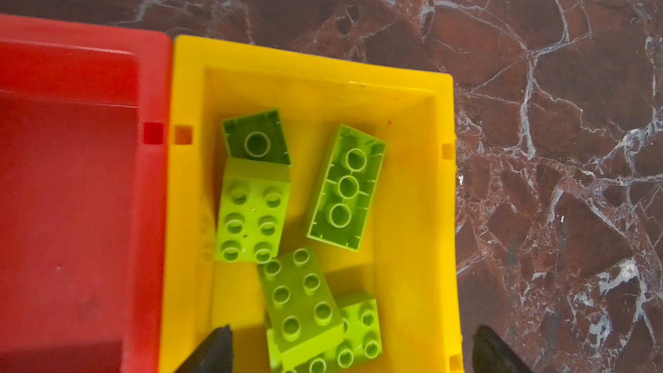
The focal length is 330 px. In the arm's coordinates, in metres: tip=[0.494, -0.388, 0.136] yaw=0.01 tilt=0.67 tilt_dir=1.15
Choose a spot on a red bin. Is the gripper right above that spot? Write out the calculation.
Red bin: at (34, 197)
Spot straight below the gripper: (298, 283)
Gap right in the image: about -0.128 m
Gap up in the image: about 0.042 m
Image right, in the arm's axes = (cos(yaw), sin(yaw)) = (cos(0.01), sin(0.01)) = (1.000, 0.010)
Image up, in the arm's axes = (-sin(yaw), cos(yaw)) = (-0.010, 1.000)
Move = gap right * image right + gap up * image up = -0.128 * (1.000, 0.010) + 0.042 * (-0.010, 1.000) = (-0.128, 0.041) m
Target = tip + move = (0.494, -0.388) + (-0.128, 0.041) = (0.366, -0.347) m
Length of the move = sqrt((-0.128)^2 + 0.041^2) = 0.134 m
Lined up (within 0.02 m)? 0.134 >= 0.02, so no
